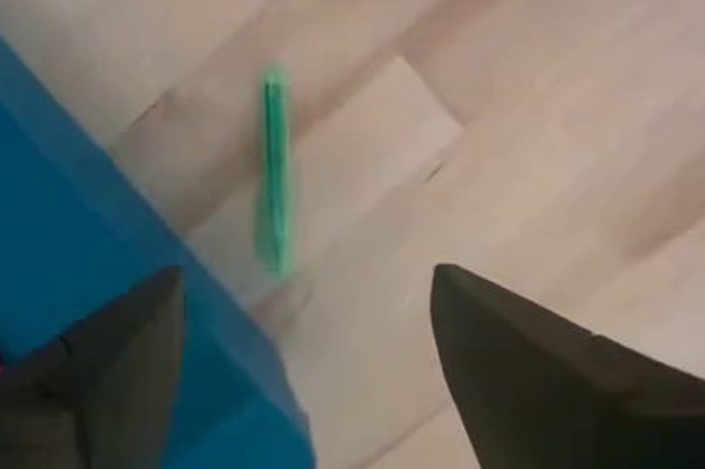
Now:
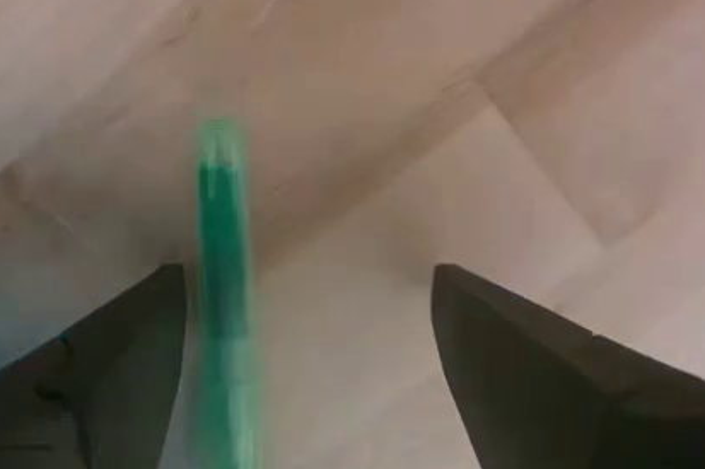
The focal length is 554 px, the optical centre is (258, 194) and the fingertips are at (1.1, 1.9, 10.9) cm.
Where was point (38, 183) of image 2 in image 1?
[185, 99]
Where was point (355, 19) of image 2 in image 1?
[335, 16]
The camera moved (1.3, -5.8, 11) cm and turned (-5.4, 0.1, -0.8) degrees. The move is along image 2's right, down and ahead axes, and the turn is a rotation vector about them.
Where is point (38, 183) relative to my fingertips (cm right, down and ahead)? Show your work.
Match in image 1: (185, 99)
Lens distortion: small
Without the rotation = (185, 99) rotated by (5.4, -0.1, 0.8) degrees = (184, 43)
Shift in x = 184 - 38 = 146 px
Pixels from centre = 184 - 258 = -74 px
Depth = (focal length * move right - pixels from centre * move ahead) / shift = (554 * 1.3 - (-74) * 11) / 146 = (720.2 - (-814)) / 146 = 1534.2 / 146 = 10.5 cm
Right of the camera = (x - centre x) * depth / focal length = (38 - 258) * 10.5 / 554 = -4.2 cm
Down from the camera = (y - centre y) * depth / focal length = (183 - 194) * 10.5 / 554 = -0.2 cm
Offset = (right, down, depth) - fingertips = (-4.2, -0.2, 10.5) - (1.1, 1.9, 10.9) = (-5.3, -2.1, -0.4) cm
Between the fingers? no
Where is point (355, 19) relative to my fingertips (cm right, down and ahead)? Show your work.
Match in image 1: (335, 16)
Lens distortion: small
Without the rotation = (335, 16) rotated by (5.4, -0.1, 0.8) degrees = (340, -42)
Shift in y = -42 - 19 = -61 px
Pixels from centre = -42 - 194 = -236 px
Depth = (focal length * move down - pixels from centre * move ahead) / shift = (554 * (-5.8) - (-236) * 11) / (-61) = (-3213.2 - (-2596)) / (-61) = -617.2 / (-61) = 10.1 cm
Right of the camera = (x - centre x) * depth / focal length = (355 - 258) * 10.1 / 554 = 1.8 cm
Down from the camera = (y - centre y) * depth / focal length = (19 - 194) * 10.1 / 554 = -3.2 cm
Offset = (right, down, depth) - fingertips = (1.8, -3.2, 10.1) - (1.1, 1.9, 10.9) = (0.7, -5.1, -0.8) cm
Between the fingers? no
